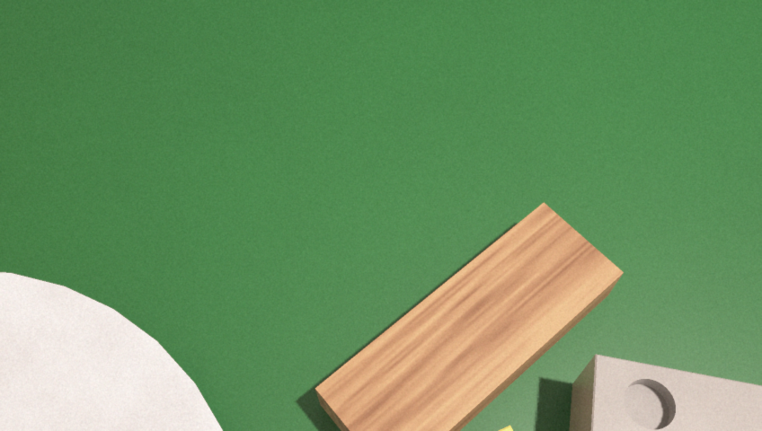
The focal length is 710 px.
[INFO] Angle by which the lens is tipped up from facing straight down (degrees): 30°
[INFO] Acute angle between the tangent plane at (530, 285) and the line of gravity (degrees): 90°
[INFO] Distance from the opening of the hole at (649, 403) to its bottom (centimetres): 0.6 centimeters
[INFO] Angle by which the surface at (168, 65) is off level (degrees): 0°
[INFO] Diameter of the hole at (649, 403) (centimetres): 1.6 centimeters
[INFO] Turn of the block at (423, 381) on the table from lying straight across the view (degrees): 40°
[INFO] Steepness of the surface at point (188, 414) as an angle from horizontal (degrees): 15°
